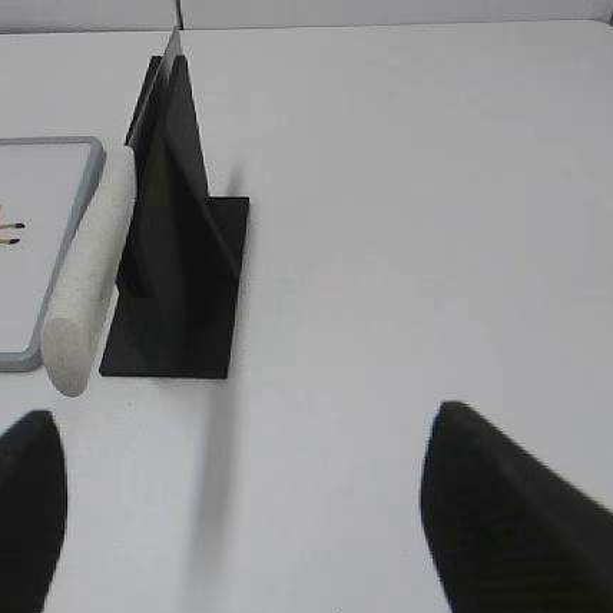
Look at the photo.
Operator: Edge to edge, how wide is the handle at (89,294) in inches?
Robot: about 0.9 inches
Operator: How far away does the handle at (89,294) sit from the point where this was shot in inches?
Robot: about 10.8 inches
